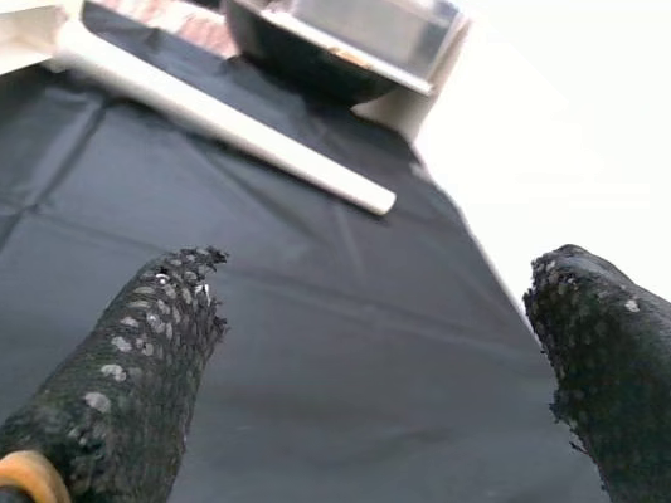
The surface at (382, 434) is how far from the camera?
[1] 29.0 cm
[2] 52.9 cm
[1] 29.0 cm
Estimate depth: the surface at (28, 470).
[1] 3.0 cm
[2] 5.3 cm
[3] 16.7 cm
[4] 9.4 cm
[2] 5.3 cm
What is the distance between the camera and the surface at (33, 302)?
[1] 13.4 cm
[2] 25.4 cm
[2] 25.4 cm
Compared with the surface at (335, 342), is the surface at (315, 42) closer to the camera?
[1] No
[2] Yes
[1] No
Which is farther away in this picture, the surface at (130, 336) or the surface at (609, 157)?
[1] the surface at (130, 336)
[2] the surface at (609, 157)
[2] the surface at (609, 157)
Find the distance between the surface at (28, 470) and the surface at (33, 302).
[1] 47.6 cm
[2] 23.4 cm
[2] 23.4 cm
